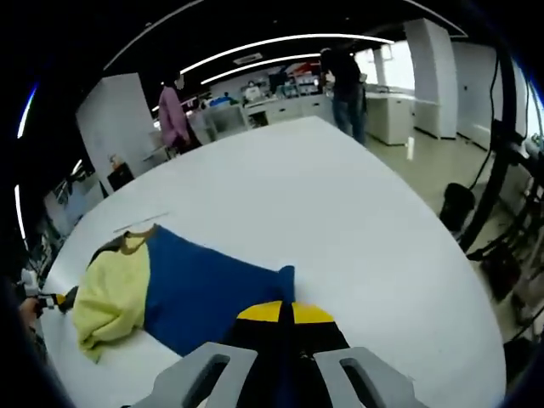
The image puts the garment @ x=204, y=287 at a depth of 175 mm.
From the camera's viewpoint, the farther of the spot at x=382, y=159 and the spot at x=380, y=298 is the spot at x=382, y=159.
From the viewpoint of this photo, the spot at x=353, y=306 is 132 mm away.
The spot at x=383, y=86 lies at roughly 2602 mm from the camera.
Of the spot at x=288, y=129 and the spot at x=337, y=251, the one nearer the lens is the spot at x=337, y=251.
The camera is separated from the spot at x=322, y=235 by 201 mm.
